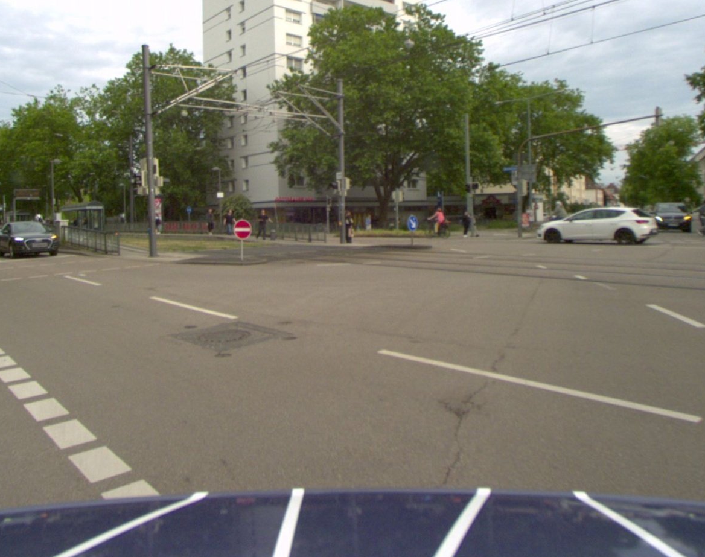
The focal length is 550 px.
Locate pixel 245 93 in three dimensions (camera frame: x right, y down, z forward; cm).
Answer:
(-1352, -2294, 6490)

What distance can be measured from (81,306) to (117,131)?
5702cm

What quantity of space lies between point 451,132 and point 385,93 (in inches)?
239

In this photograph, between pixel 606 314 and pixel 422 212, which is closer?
pixel 606 314

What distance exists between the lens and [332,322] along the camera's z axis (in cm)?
866

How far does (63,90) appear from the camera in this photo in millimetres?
69722

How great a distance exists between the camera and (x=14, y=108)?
62456 millimetres

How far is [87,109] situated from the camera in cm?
6980

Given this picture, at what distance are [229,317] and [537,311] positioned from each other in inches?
193

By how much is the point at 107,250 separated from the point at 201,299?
538 inches

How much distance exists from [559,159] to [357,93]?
4120 centimetres

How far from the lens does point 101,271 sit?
16480 mm

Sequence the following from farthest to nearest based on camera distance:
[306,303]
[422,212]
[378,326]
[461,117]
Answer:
1. [422,212]
2. [461,117]
3. [306,303]
4. [378,326]

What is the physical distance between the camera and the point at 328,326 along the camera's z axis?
8413 millimetres

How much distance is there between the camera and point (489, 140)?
45188 mm

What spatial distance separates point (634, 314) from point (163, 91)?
59.4 meters

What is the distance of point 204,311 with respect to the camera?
959 cm

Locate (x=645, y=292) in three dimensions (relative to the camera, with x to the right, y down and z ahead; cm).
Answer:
(514, 19, 1049)

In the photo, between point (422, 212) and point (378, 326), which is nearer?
point (378, 326)

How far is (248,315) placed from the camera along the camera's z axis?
922 cm

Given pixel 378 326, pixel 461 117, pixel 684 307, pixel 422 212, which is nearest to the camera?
pixel 378 326

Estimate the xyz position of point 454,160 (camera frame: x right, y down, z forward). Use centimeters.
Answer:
(907, -1098, 5082)

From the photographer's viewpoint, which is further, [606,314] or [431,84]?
[431,84]
